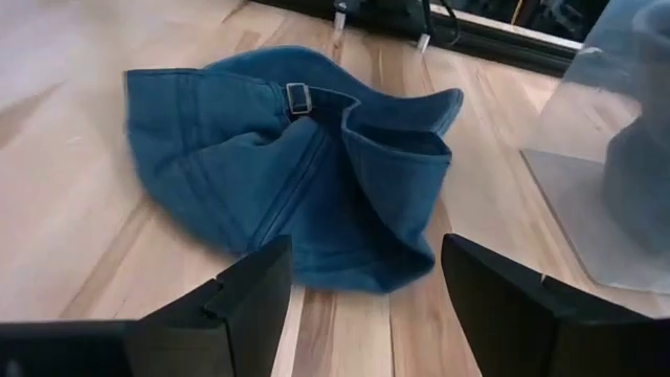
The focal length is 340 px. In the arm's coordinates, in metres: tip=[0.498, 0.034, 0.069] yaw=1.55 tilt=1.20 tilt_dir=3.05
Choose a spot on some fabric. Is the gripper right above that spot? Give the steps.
Fabric: at (280, 152)
Spot straight below the gripper: (336, 339)
Gap right in the image ≈ -0.041 m
Gap up in the image ≈ 0.085 m
Image right, in the arm's axes = (cos(yaw), sin(yaw)) = (cos(1.55), sin(1.55)) = (0.021, 1.000)
Image up, in the arm's axes = (-sin(yaw), cos(yaw)) = (-1.000, 0.021)
Move = gap right × image right + gap up × image up = -0.041 × (0.021, 1.000) + 0.085 × (-1.000, 0.021) = (-0.086, -0.039) m
Goal = tip + move = (0.498, 0.034) + (-0.086, -0.039) = (0.412, -0.005) m
Distance to move = √((-0.086)² + (-0.039)²) = 0.094 m
Lined up (within 0.02 m)? 0.094 ≥ 0.02, so no
